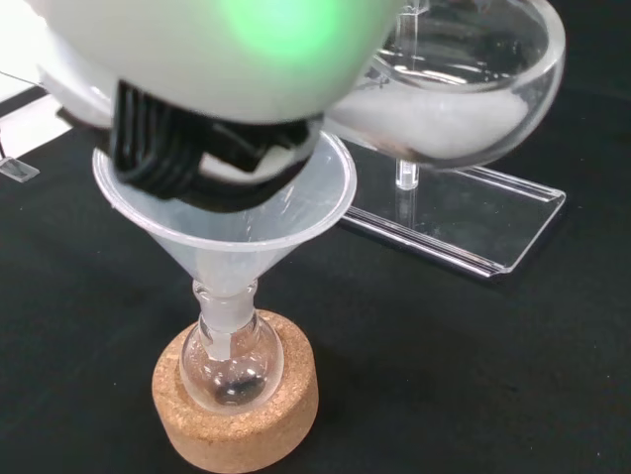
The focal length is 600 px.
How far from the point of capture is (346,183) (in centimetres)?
20.7

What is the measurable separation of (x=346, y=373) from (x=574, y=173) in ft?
0.803

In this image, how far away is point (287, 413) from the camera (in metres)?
0.270

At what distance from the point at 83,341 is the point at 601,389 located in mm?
280

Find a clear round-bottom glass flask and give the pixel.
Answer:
(232, 367)

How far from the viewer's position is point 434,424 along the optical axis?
293 millimetres

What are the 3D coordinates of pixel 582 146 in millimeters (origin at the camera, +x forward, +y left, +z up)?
(472, -207, 70)

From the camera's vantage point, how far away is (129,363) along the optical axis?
0.336 metres

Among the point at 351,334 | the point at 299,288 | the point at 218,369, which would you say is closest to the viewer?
the point at 218,369

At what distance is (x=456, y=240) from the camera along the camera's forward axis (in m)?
0.393

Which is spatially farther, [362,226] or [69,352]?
[362,226]

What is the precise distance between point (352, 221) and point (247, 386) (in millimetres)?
173

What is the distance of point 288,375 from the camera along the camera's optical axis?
0.934 feet

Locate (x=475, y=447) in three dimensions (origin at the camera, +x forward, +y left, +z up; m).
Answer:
(0.283, -0.074, -0.098)

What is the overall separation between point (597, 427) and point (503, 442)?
46mm

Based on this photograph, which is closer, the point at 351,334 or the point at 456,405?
the point at 456,405

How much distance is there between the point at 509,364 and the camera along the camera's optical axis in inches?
12.50

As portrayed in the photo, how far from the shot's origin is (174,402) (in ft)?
0.909

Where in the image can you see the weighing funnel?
(474,79)
